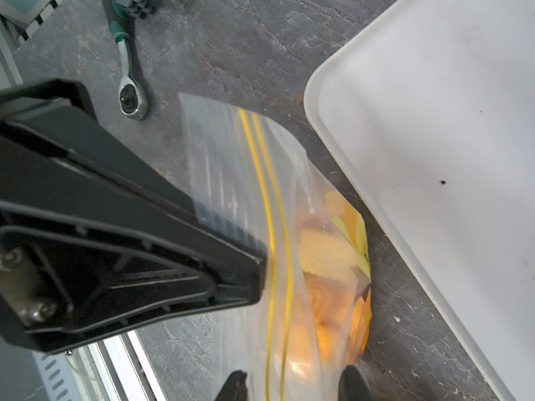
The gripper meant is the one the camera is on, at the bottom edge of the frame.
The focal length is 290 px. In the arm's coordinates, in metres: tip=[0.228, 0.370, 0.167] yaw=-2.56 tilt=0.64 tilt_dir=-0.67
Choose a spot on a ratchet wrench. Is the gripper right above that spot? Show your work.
Ratchet wrench: pixel (130, 82)
Spot straight below the gripper: (332, 321)
Offset right in the image ≈ -0.204 m
Offset up in the image ≈ 0.221 m
Image right, in the arm's axes = (cos(yaw), sin(yaw)) = (cos(-2.56), sin(-2.56)) = (-0.836, -0.549)
Image up, in the arm's axes = (-sin(yaw), cos(yaw)) = (0.549, -0.836)
Move = offset right × image right + offset up × image up = -0.204 × (-0.836, -0.549) + 0.221 × (0.549, -0.836) = (0.292, -0.073) m
Goal = tip + move = (0.228, 0.370) + (0.292, -0.073) = (0.520, 0.297) m
Length of the move = √(0.292² + (-0.073)²) = 0.301 m
Lined up (within 0.02 m)? 0.301 ≥ 0.02, so no
